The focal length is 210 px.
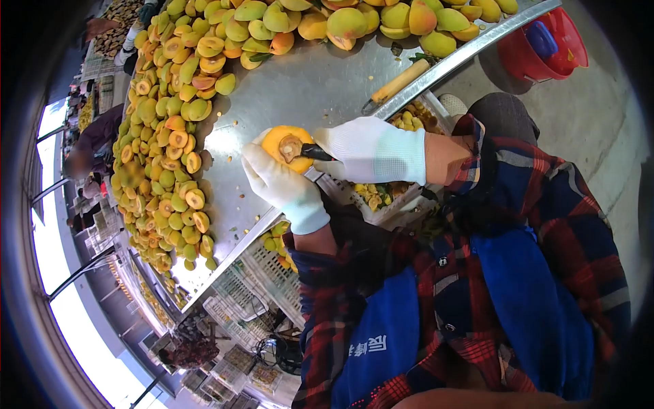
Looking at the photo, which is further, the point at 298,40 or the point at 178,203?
the point at 178,203

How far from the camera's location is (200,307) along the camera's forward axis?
1.773m

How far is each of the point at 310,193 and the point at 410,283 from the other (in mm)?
169

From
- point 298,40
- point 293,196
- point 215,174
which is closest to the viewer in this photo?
point 293,196

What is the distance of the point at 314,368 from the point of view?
0.201 meters

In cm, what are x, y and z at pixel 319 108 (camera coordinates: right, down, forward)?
(-3.2, -18.8, 35.4)

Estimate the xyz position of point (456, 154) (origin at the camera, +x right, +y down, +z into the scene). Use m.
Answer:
(0.125, -0.058, 0.186)

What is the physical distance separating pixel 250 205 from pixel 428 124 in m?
0.505

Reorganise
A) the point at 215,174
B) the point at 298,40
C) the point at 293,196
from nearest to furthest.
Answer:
the point at 293,196 < the point at 298,40 < the point at 215,174

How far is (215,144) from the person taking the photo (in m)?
0.470

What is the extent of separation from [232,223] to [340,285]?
39.6 cm

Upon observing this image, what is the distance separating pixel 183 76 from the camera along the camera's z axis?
12.02 inches

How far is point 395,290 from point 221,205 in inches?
20.55

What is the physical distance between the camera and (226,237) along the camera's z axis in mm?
588

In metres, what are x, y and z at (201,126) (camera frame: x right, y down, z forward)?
(-0.385, -0.238, 0.469)

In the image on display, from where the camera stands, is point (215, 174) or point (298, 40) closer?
point (298, 40)

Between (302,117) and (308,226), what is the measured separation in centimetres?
22.7

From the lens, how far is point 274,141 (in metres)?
0.244

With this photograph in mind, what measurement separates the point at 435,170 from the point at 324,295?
0.784 ft

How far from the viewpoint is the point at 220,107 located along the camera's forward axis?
1.396ft

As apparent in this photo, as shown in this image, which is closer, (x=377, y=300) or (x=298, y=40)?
(x=377, y=300)

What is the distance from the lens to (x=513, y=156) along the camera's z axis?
155 millimetres

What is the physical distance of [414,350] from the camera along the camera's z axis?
0.526 ft
